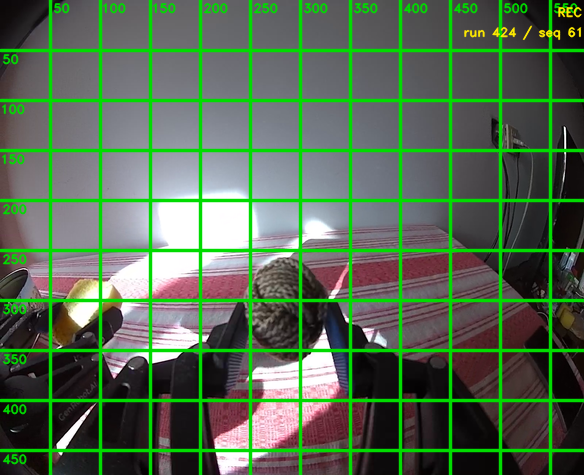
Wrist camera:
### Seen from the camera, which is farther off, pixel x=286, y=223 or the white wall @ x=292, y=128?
pixel x=286, y=223

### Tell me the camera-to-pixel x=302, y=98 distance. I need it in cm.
30.8

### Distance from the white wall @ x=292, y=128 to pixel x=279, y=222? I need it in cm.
17.3

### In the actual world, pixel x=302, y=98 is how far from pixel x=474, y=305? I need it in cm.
39.7

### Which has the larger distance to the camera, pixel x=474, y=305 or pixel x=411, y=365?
pixel x=474, y=305

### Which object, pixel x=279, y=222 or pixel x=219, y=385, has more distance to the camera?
pixel x=279, y=222

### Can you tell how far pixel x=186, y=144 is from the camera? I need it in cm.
32.6

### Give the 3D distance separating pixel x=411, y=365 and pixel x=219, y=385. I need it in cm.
7.2

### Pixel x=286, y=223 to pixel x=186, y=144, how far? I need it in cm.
23.3

